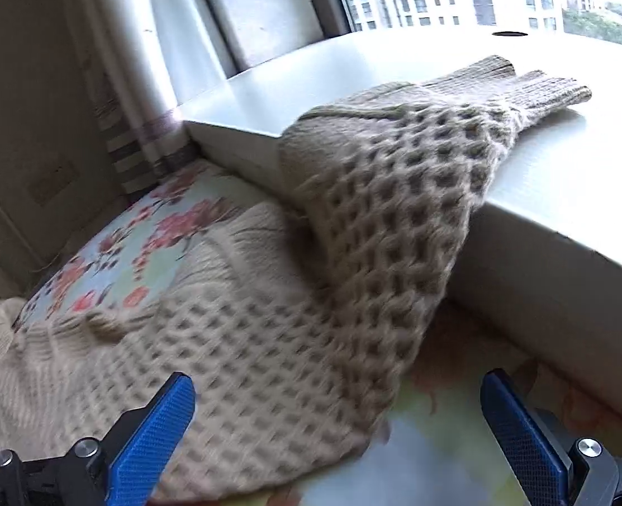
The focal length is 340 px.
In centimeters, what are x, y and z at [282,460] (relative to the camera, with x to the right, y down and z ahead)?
(-1.4, 8.7, 12.7)

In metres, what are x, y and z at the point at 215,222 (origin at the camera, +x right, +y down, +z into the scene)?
(-0.093, -0.030, 0.330)

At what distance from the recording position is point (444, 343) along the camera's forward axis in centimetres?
16.1

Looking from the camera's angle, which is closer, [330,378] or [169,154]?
[330,378]

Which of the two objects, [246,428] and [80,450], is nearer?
[80,450]

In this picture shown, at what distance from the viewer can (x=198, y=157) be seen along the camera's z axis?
0.488 m

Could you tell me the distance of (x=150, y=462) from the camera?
0.248 feet

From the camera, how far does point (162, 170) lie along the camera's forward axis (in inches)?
19.38

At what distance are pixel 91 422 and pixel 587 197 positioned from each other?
0.252 metres

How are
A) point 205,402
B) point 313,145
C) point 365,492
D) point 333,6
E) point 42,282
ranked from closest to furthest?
point 365,492, point 205,402, point 313,145, point 333,6, point 42,282

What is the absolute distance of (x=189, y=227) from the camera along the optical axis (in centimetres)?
34.7

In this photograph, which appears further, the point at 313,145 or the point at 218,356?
the point at 313,145

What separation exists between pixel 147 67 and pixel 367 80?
0.299 meters

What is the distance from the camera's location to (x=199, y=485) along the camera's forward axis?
11.9 cm

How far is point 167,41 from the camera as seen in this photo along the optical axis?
511 mm

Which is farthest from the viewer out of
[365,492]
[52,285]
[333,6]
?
[333,6]

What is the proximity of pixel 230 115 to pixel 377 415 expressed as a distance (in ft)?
1.119

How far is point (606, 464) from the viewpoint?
0.047 metres

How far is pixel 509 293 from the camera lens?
0.435 feet

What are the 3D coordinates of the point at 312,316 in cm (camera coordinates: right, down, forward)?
(0.1, 3.3, 17.9)

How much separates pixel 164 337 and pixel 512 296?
16.7cm

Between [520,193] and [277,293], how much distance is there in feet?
0.422

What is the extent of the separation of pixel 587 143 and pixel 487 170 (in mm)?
88
